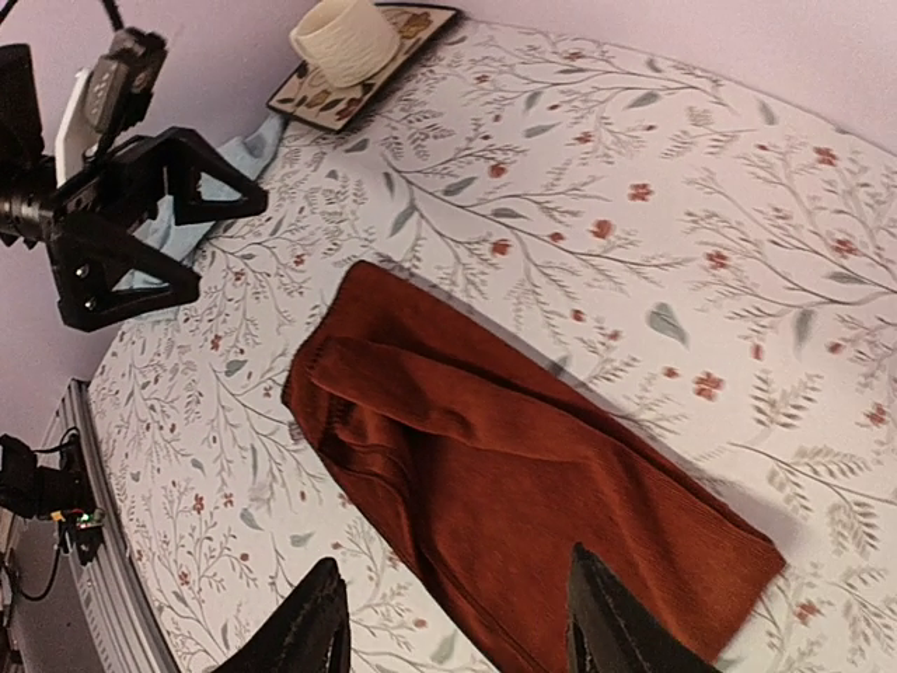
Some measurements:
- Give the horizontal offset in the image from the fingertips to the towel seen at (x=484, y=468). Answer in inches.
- Right by 0.8 inches
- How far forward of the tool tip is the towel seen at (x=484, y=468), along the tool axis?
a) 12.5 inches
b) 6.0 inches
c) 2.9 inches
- b
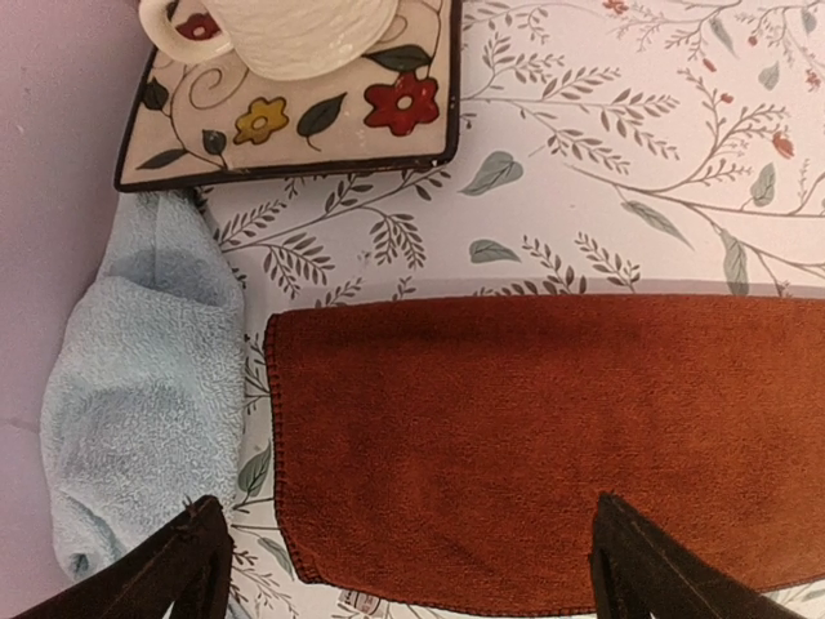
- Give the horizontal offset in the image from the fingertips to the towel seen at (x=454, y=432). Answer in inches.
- Right by 0.8 inches
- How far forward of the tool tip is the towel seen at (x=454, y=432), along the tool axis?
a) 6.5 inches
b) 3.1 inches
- b
